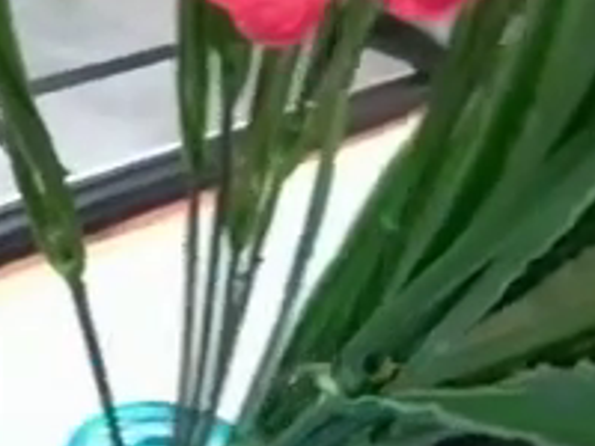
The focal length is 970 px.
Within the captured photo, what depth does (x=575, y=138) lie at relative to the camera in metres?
0.09

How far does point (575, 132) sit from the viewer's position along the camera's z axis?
0.09 metres

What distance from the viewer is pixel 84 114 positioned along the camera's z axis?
7.613 feet

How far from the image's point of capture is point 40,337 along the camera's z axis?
39.9 cm

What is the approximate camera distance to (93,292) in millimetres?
433

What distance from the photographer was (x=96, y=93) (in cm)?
242.5
